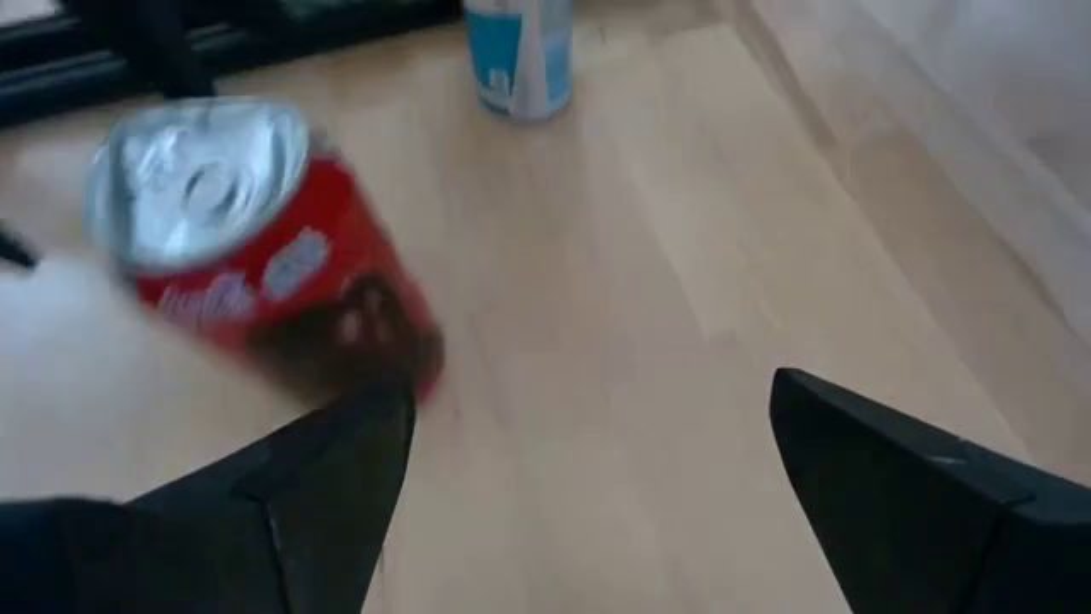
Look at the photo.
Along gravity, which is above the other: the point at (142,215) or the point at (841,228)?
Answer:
It's the point at (142,215).
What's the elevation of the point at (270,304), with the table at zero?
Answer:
It's 0.103m up.
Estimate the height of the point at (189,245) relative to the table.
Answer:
It's 0.120m up.
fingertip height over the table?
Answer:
The tips are 0.113m up.
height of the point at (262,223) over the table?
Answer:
Its height is 0.119m.
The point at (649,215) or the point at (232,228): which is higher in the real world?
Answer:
The point at (232,228) is higher.
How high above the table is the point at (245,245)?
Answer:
It's 0.118m up.
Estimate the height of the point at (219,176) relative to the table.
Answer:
Its height is 0.122m.
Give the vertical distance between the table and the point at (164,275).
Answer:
It's 0.117m up.
